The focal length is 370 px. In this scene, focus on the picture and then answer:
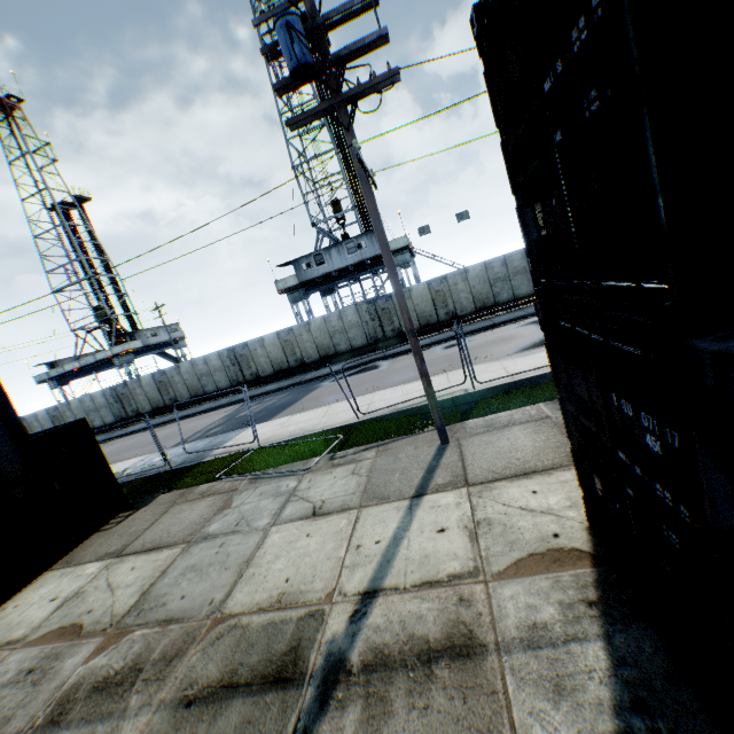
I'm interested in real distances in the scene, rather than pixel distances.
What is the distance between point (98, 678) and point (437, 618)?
475 centimetres

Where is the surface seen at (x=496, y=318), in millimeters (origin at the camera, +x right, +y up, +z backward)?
(7784, 2941, -22141)

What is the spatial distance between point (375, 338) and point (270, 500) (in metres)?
17.5

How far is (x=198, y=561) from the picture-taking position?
275 inches

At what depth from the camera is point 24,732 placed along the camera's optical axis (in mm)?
4551

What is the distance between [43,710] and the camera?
4785 mm

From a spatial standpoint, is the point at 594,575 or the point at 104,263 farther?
the point at 104,263

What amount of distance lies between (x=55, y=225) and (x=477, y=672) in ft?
185

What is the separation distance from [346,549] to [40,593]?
23.4 feet

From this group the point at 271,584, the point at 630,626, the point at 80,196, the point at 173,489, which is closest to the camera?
the point at 630,626

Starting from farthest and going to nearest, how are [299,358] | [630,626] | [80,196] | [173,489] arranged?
[80,196], [299,358], [173,489], [630,626]

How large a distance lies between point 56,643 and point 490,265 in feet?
77.6

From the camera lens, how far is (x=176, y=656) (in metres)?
4.93

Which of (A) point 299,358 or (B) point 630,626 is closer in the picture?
(B) point 630,626

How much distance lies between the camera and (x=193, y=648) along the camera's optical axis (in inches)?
195

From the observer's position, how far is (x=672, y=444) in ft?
7.50

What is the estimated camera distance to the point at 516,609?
4.00m

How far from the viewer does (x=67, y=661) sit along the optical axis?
5531 mm

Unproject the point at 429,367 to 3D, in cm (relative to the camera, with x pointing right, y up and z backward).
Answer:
(283, -3, -1659)

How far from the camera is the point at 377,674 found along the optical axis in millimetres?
3811

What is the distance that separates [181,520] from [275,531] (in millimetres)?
3434

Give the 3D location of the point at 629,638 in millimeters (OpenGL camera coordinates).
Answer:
(2414, -2499, -3381)

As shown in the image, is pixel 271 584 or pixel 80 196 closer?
pixel 271 584
